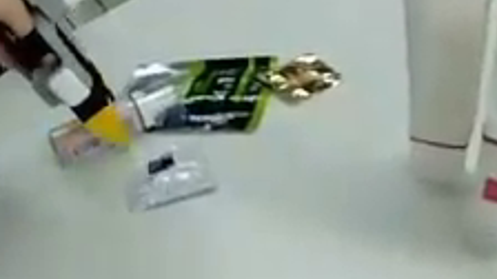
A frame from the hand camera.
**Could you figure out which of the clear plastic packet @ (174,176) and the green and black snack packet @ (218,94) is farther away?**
the green and black snack packet

